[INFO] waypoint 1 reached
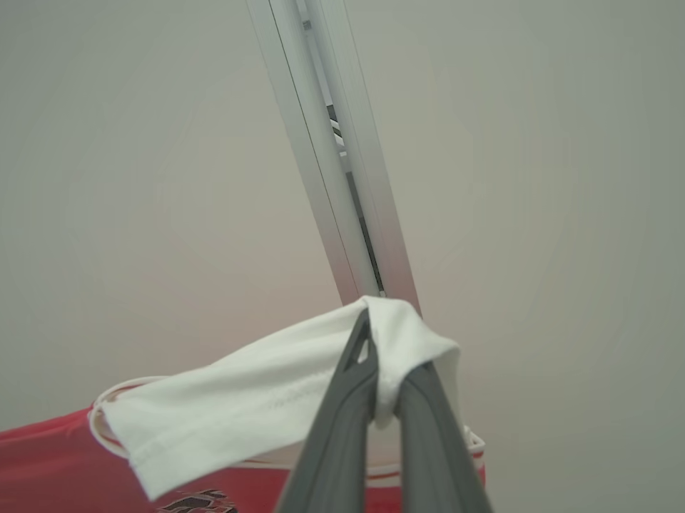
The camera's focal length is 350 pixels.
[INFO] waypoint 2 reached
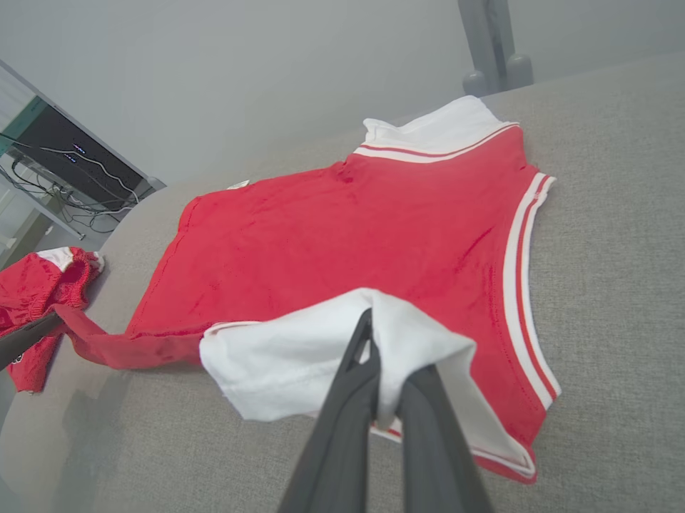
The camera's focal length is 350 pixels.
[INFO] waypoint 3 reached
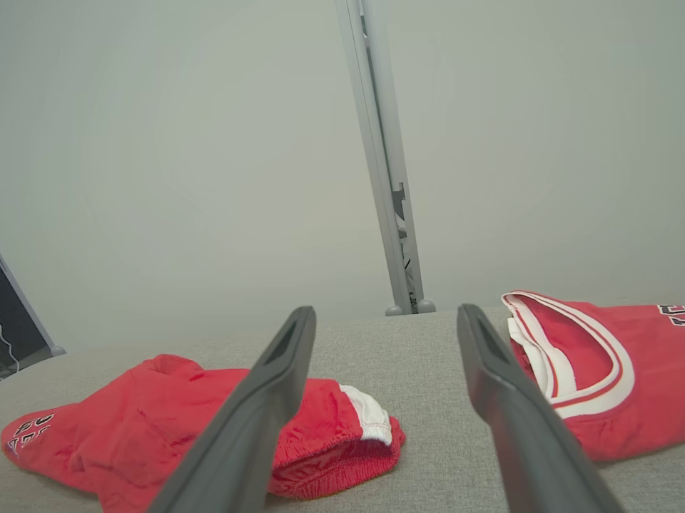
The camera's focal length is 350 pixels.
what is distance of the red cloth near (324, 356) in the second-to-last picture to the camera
Roughly 11.7 centimeters.
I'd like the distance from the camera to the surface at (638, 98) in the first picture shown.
Roughly 23.4 centimeters.
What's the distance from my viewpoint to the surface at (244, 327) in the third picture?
Roughly 85.6 centimeters.
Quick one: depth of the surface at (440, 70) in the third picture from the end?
Roughly 28.1 centimeters.
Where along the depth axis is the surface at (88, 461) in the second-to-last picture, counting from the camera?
Roughly 35.0 centimeters.
